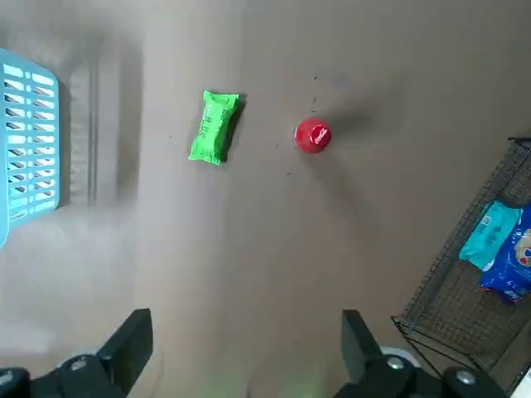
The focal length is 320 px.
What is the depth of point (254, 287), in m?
0.62
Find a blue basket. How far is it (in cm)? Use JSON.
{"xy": [30, 149], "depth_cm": 49.5}
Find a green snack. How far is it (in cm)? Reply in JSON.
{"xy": [213, 126], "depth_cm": 53.5}
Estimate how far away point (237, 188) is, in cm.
59.0
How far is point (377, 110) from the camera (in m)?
0.56
